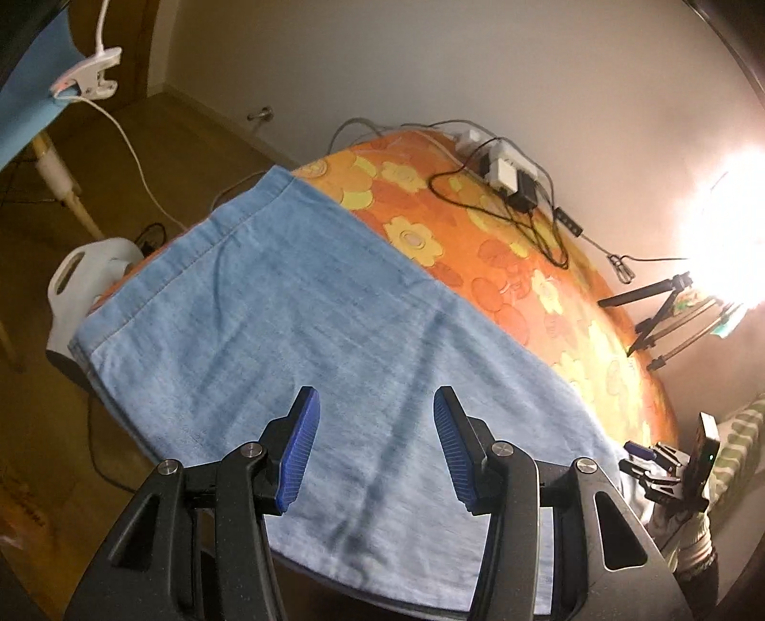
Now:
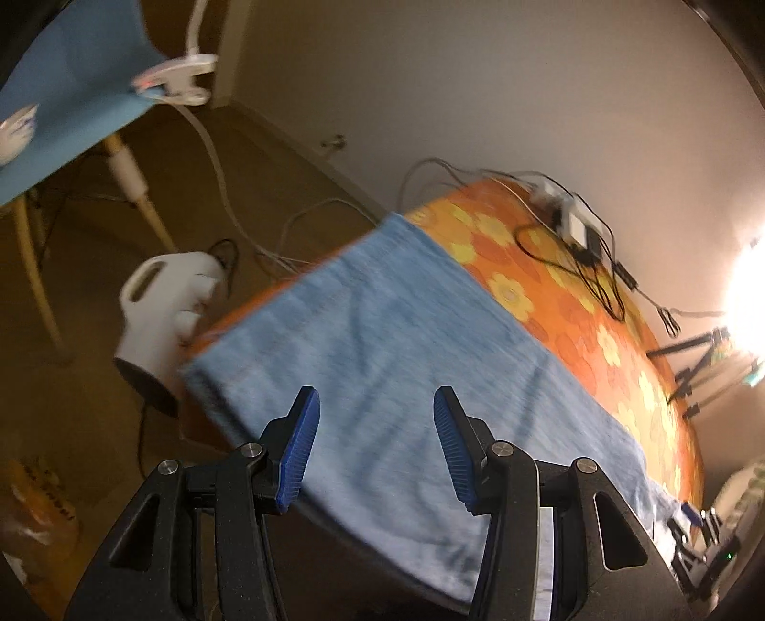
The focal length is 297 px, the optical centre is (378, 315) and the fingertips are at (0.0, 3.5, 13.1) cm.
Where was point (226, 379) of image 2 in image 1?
[93, 346]
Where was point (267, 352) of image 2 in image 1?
[132, 317]
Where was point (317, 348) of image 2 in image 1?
[177, 308]
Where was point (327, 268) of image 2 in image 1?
[197, 229]
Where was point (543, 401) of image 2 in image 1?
[448, 351]
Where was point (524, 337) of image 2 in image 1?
[423, 280]
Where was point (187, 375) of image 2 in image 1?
[71, 347]
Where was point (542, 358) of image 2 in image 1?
[448, 302]
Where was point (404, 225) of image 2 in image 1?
[284, 177]
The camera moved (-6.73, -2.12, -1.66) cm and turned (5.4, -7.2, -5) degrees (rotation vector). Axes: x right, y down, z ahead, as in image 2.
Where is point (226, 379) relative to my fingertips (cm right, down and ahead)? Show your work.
Same point in image 1: (93, 346)
Lens distortion: too large to triangulate
Depth ~ 15.0 cm
Right of the camera ~ -8.6 cm
Down from the camera ~ 3.6 cm
Offset = (right, down, depth) - fingertips = (-8.6, 3.6, 15.0) - (0.0, 3.5, 13.1) = (-8.6, 0.1, 1.9) cm
Between the fingers? no
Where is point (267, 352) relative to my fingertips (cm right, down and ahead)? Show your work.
Same point in image 1: (132, 317)
Lens distortion: too large to triangulate
Depth ~ 17.1 cm
Right of the camera ~ -6.8 cm
Down from the camera ~ 2.3 cm
Offset = (right, down, depth) - fingertips = (-6.8, 2.3, 17.1) - (0.0, 3.5, 13.1) = (-6.8, -1.2, 4.0) cm
Between the fingers? no
